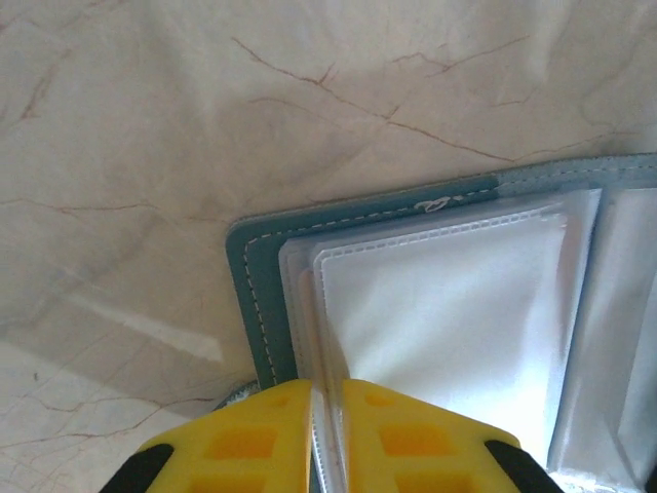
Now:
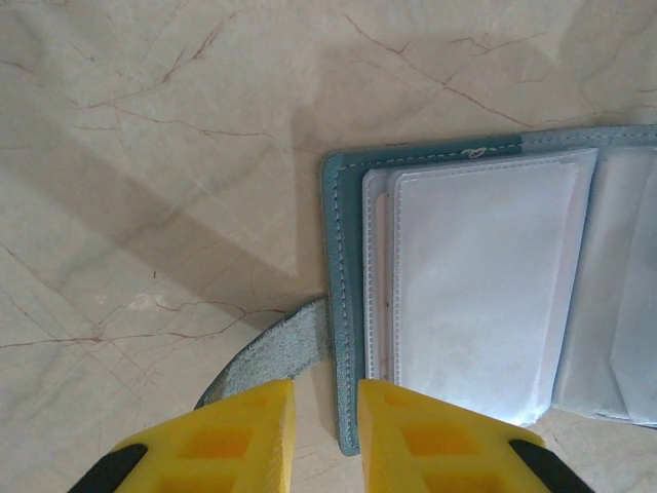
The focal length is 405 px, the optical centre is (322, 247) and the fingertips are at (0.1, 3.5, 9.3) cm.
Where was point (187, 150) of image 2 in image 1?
[43, 233]
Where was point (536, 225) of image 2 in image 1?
[514, 291]
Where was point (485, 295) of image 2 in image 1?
[452, 373]
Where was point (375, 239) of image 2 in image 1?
[302, 322]
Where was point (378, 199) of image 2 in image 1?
[299, 277]
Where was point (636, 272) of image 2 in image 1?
[653, 338]
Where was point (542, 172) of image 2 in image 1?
[517, 230]
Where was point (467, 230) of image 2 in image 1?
[421, 307]
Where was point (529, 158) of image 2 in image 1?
[500, 212]
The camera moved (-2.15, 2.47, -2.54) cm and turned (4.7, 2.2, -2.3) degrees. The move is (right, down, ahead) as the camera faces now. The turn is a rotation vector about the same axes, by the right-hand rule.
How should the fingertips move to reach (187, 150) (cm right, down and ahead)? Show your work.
In image 1: (43, 233)
Lens distortion: small
Corrected for the turn = (43, 233) rotated by (-4.7, -2.2, 2.3) degrees = (20, 254)
Parallax in x = 20 - 187 = -167 px
Pixels from centre = 20 - 322 = -302 px
Depth = (focal length × move right - pixels from centre × move ahead) / parallax = (405 × (-2.15) - (-302) × (-2.54)) / (-167) = (-870.75 - 767.08) / (-167) = -1637.83 / (-167) = 9.8 cm
Right of the camera = (x - centre x) × depth / focal length = (187 - 322) × 9.8 / 405 = -3.3 cm
Down from the camera = (y - centre y) × depth / focal length = (150 - 247) × 9.8 / 405 = -2.3 cm
From the fingertips = (right, down, depth) - fingertips = (-3.3, -2.3, 9.8) - (0.1, 3.5, 9.3) = (-3.4, -5.8, 0.5) cm
Is that point where the fingertips would close? no
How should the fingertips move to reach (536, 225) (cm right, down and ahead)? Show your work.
In image 1: (514, 291)
Lens distortion: small
Corrected for the turn = (514, 291) rotated by (-4.7, -2.2, 2.3) degrees = (495, 331)
Parallax in y = 331 - 225 = 106 px
Pixels from centre = 331 - 247 = 84 px
Depth = (focal length × move down - pixels from centre × move ahead) / parallax = (405 × 2.47 - 84 × (-2.54)) / 106 = (1000.35 - (-213.36)) / 106 = 1213.71 / 106 = 11.5 cm
Right of the camera = (x - centre x) × depth / focal length = (536 - 322) × 11.5 / 405 = 6.1 cm
Down from the camera = (y - centre y) × depth / focal length = (225 - 247) × 11.5 / 405 = -0.6 cm
From the fingertips = (right, down, depth) - fingertips = (6.1, -0.6, 11.5) - (0.1, 3.5, 9.3) = (6.0, -4.1, 2.2) cm
Is that point where the fingertips would close? no
